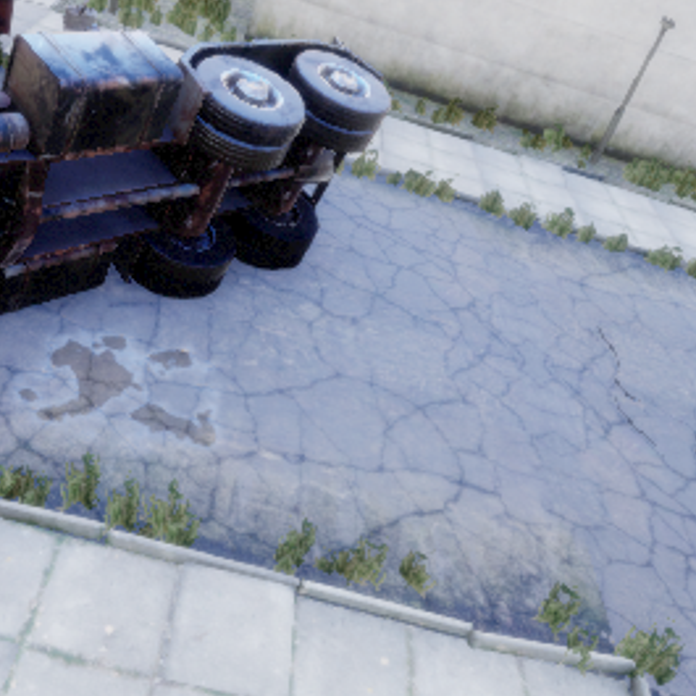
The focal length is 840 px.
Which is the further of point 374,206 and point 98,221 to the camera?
point 374,206

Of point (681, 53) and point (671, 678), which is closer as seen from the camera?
point (671, 678)

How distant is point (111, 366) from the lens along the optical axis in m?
8.68

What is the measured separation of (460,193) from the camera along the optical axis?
48.7 feet

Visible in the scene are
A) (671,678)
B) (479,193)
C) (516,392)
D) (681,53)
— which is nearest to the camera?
(671,678)

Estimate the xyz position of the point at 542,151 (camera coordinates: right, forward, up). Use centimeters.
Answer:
(420, 1840, 440)

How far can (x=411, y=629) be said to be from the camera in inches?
296

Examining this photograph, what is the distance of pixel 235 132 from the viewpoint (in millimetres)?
8320

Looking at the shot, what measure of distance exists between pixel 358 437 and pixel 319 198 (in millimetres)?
4181

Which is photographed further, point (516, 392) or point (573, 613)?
point (516, 392)

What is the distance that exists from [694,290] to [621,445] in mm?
5627

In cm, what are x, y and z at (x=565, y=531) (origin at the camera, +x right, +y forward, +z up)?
(220, 914, -182)

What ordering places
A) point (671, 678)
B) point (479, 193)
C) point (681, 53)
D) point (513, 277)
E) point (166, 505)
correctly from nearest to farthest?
point (166, 505), point (671, 678), point (513, 277), point (479, 193), point (681, 53)

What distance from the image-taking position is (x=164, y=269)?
31.5ft

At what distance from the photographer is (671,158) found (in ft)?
64.4

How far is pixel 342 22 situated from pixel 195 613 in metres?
14.3

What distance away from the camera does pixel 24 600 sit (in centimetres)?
645

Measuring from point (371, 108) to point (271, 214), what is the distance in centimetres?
223

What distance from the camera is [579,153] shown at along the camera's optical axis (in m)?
19.1

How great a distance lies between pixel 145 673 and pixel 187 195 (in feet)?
16.4

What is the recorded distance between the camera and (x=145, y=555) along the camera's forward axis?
712 cm

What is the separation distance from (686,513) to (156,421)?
6051 mm

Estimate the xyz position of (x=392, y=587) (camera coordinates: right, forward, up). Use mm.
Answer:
(357, 7795, -2059)
